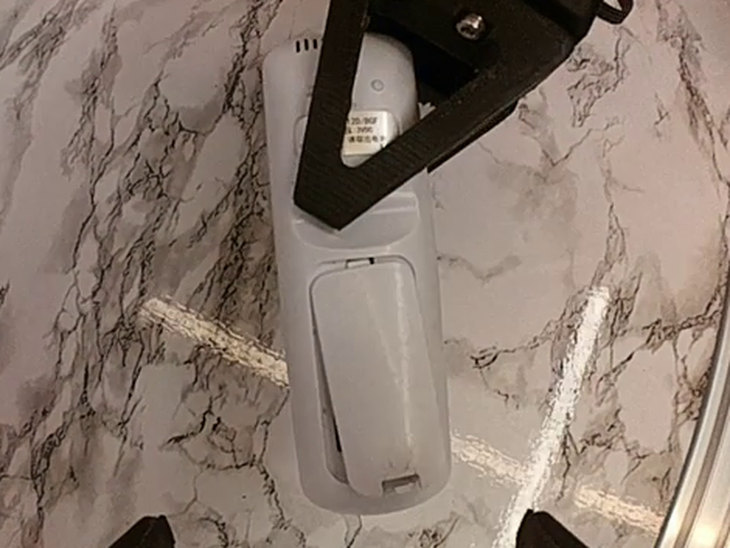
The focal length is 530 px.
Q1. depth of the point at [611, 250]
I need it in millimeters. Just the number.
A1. 262

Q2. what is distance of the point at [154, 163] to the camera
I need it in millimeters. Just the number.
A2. 271

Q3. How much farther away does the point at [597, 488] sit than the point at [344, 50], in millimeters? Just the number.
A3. 106

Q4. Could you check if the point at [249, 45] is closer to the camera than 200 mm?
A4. no

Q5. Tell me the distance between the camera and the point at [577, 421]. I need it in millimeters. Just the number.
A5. 239

